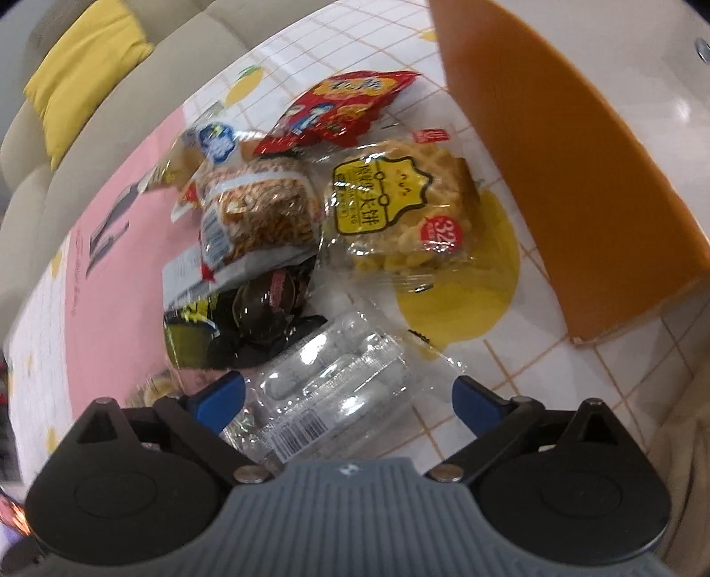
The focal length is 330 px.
<question>Please report the distance between the lens and the spot at x=399, y=213.</question>
<answer>Approximately 0.164 m.</answer>
<question>Give me the range from the camera to the spot at x=262, y=208.</question>
<answer>It's 0.169 m away.</answer>
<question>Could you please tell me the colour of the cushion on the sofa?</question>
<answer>Yellow</answer>
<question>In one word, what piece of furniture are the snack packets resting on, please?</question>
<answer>Table</answer>
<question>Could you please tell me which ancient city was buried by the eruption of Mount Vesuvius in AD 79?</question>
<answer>The Roman city of Pompeii was buried by the eruption of Mount Vesuvius in AD 79.</answer>
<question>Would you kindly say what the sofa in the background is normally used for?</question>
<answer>Sitting and relaxing</answer>
